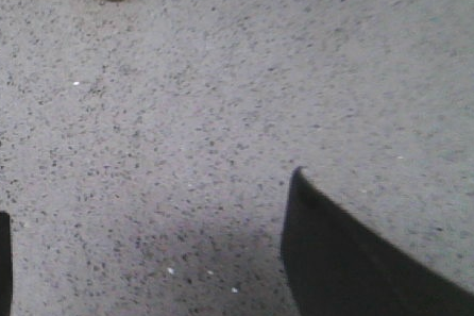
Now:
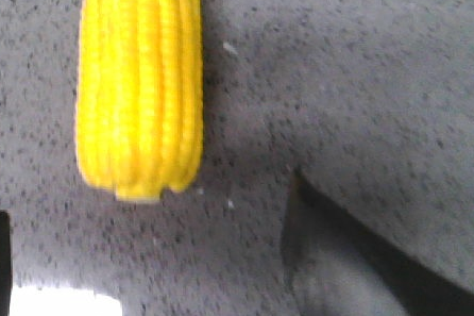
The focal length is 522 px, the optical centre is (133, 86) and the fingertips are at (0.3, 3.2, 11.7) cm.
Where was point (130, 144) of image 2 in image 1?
out of view
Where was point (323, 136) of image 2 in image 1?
out of view
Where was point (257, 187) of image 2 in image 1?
[184, 0]
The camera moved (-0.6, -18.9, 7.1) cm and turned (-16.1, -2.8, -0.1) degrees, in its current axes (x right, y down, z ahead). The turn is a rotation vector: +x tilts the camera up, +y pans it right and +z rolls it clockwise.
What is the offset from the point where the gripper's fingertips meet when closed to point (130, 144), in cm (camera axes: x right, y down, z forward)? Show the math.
Same point in image 1: out of view, so can't triangulate
Estimated depth ≈ 19.2 cm
Right of the camera = (x − centre x) × depth ÷ focal length = (130 − 133) × 19.2 ÷ 522 = -0.1 cm
Down from the camera = (y − centre y) × depth ÷ focal length = (144 − 86) × 19.2 ÷ 522 = 2.1 cm
Offset = (right, down, depth) − fingertips = (-0.1, 2.1, 19.2) − (0.3, 3.2, 11.7) = (-0.4, -1.1, 7.5) cm
Would closing now pinch that exact spot? no
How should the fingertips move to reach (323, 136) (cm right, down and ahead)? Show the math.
Same point in image 1: out of view, so can't triangulate
Estimated depth ≈ 23.5 cm
Right of the camera = (x − centre x) × depth ÷ focal length = (323 − 133) × 23.5 ÷ 522 = 8.6 cm
Down from the camera = (y − centre y) × depth ÷ focal length = (136 − 86) × 23.5 ÷ 522 = 2.3 cm
Offset = (right, down, depth) − fingertips = (8.6, 2.3, 23.5) − (0.3, 3.2, 11.7) = (8.3, -0.9, 11.8) cm
Would closing now pinch that exact spot? no
